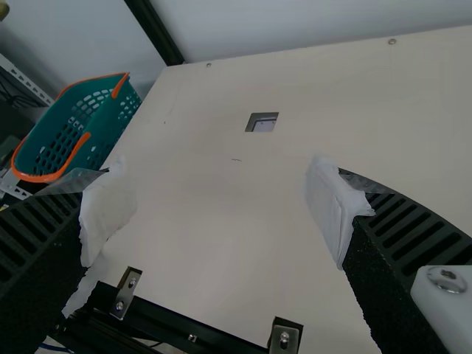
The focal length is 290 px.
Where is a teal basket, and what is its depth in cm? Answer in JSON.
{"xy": [82, 106], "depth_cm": 92.0}
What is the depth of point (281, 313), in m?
0.38
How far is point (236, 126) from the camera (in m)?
0.60
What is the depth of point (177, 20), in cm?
73.1
